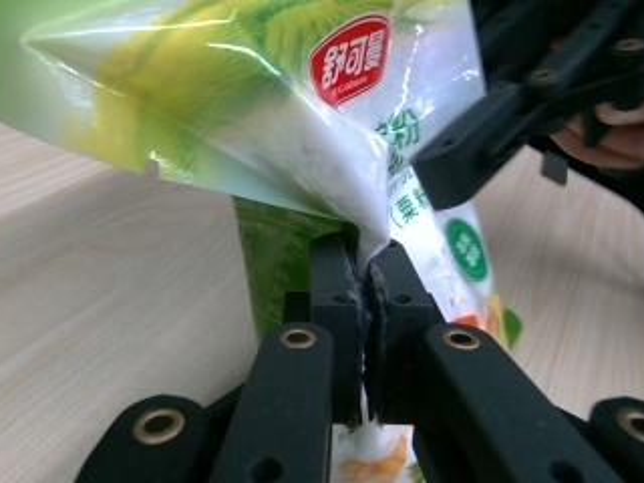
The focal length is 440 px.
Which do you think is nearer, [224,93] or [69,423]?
[224,93]

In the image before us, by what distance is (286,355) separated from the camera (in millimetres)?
67

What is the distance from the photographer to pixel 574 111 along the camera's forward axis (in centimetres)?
13.9

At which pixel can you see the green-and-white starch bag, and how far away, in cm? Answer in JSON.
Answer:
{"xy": [290, 111], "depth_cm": 8.5}

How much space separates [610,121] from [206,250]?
17.4cm

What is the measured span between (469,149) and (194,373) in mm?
123

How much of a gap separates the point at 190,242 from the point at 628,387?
0.229 metres

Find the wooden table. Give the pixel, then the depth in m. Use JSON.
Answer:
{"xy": [39, 292], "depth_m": 0.166}

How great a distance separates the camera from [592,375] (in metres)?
0.220

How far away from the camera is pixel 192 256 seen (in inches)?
7.83

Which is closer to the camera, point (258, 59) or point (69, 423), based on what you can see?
point (258, 59)

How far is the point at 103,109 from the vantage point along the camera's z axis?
0.265 ft

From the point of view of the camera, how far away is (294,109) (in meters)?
0.085

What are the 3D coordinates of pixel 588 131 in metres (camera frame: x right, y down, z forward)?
(0.105, -0.043, 0.172)

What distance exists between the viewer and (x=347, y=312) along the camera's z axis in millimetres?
78

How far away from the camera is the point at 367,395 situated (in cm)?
8.7

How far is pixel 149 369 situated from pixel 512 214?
0.817 ft

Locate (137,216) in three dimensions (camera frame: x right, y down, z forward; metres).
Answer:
(-0.087, -0.012, 0.205)

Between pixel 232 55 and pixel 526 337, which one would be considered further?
pixel 526 337
